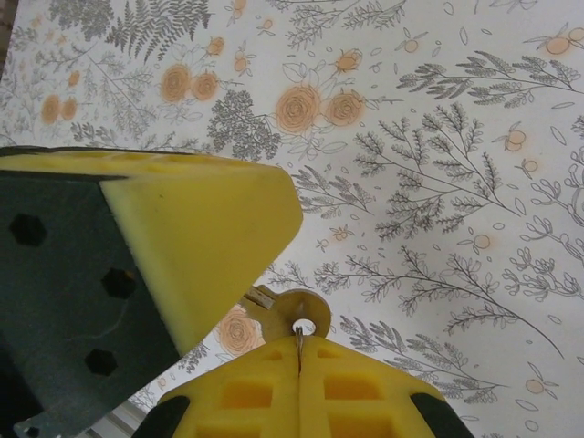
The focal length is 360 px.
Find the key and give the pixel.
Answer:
(291,319)

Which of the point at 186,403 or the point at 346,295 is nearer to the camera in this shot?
the point at 186,403

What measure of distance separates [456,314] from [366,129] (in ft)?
0.474

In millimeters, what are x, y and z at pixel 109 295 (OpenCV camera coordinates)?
(-32, 13, 62)

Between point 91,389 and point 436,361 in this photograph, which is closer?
point 91,389

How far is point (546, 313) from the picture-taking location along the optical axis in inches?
8.25

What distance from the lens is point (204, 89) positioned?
342 mm

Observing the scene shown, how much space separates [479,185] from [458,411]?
0.479 feet

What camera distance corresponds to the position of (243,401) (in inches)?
2.89

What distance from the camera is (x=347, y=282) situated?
0.265 m

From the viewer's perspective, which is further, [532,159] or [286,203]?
[532,159]

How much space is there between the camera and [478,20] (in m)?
0.240

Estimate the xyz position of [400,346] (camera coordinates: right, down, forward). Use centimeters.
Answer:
(7.3, 8.8, 24.4)

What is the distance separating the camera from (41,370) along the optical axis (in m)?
0.066

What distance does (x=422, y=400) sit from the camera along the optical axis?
0.062 metres

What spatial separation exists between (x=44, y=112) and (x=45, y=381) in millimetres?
515

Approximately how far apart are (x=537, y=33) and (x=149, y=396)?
430 mm

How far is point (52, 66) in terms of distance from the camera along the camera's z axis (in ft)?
1.521
